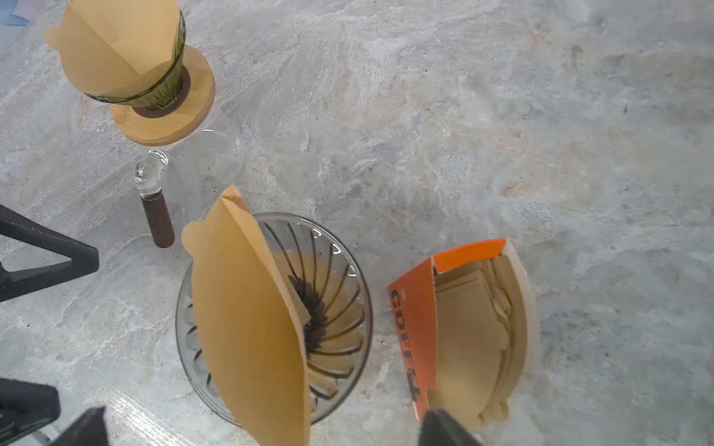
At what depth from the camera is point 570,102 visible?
45.9cm

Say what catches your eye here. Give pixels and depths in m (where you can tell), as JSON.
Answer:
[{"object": "folded filter", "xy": [250, 346], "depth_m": 0.157}, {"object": "worktop", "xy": [504, 93], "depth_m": 0.461}, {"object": "dripper", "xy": [340, 291]}]

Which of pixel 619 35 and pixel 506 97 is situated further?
pixel 619 35

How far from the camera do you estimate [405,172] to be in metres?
0.423

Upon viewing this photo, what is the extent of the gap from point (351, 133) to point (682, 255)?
12.40 inches

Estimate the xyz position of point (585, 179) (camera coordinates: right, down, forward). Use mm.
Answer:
(215, -41, 430)

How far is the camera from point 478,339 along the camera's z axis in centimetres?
30.1

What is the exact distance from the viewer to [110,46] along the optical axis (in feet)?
0.744

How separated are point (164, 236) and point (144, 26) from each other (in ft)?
0.600

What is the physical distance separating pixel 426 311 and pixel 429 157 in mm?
196

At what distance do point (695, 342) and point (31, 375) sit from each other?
62.1 centimetres

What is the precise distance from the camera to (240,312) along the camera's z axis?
0.160m

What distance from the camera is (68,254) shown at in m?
0.181

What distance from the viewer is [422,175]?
422 mm

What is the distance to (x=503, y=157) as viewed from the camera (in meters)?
0.434

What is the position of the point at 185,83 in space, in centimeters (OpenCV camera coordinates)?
(-15.5, -11.9, 30.3)

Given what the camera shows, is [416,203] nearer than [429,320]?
No

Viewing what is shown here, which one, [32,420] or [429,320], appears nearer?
[32,420]
